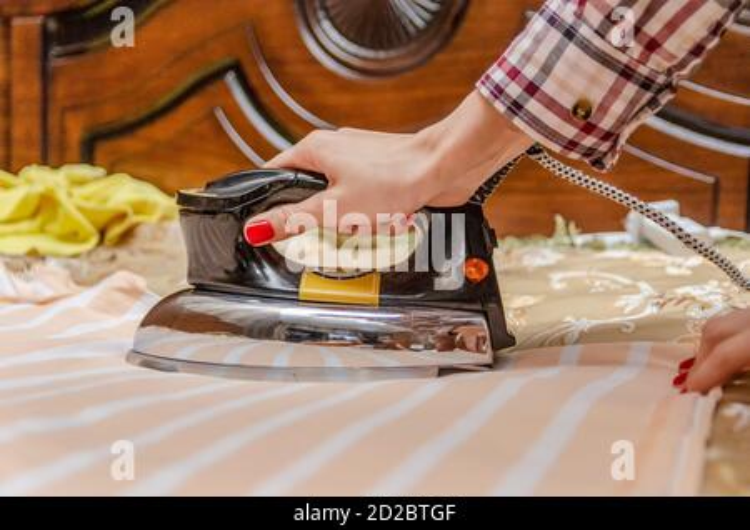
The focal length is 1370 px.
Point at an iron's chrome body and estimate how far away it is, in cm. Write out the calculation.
Position in the image: (305, 337)
Opposite edges: (135, 337), (489, 344)
Size in the image = √((489 − 135)² + (344 − 337)²) = 354 px
Real size ≈ 22.0 cm
Distance from the camera = focal length × real size ÷ size in the image = 1370 × 22.0 ÷ 354 = 85.1 cm
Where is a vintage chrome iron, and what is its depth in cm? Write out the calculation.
Position in the image: (322, 300)
Opposite edges: (162, 300), (499, 300)
Size in the image = 499 − 162 = 337 px
Real size ≈ 21.4 cm
Distance from the camera = focal length × real size ÷ size in the image = 1370 × 21.4 ÷ 337 = 87.0 cm
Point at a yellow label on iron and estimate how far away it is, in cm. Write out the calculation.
Position in the image: (340, 289)
Opposite edges: (300, 287), (379, 290)
Size in the image = √((379 − 300)² + (290 − 287)²) = 79 px
Real size ≈ 5.1 cm
Distance from the camera = focal length × real size ÷ size in the image = 1370 × 5.1 ÷ 79 = 88.4 cm
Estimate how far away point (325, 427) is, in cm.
70.5
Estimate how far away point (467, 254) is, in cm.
86.5
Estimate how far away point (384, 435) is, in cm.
69.3
